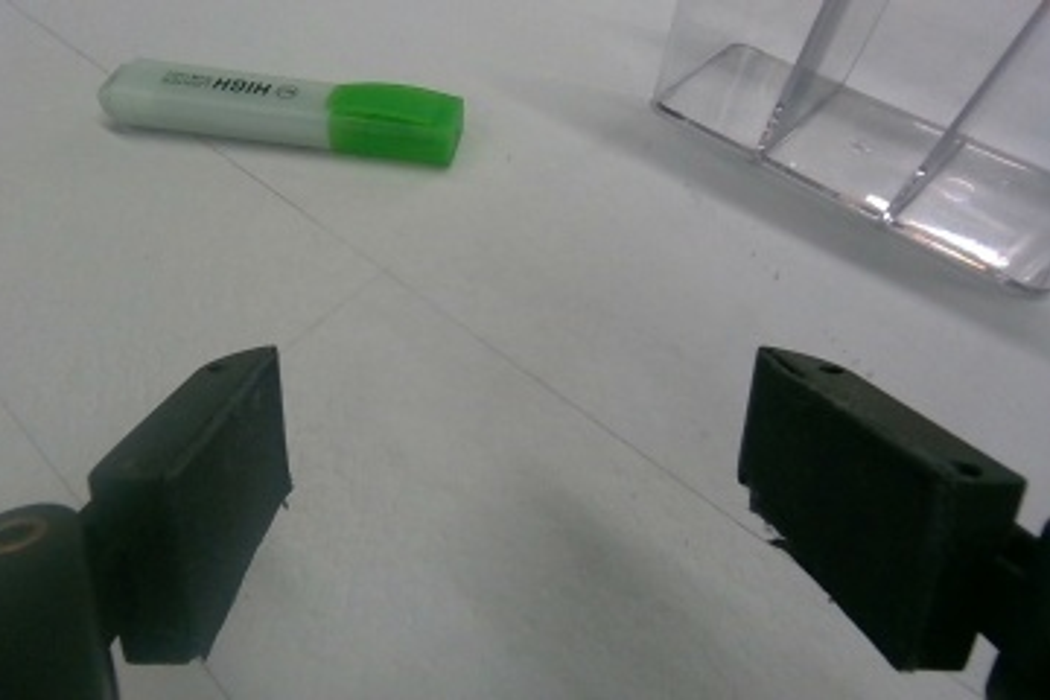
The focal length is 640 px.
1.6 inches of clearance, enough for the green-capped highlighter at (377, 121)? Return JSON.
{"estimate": true}
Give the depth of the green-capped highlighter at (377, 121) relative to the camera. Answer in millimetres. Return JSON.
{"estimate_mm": 196}
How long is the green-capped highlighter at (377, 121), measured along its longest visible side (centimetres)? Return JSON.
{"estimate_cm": 12.0}
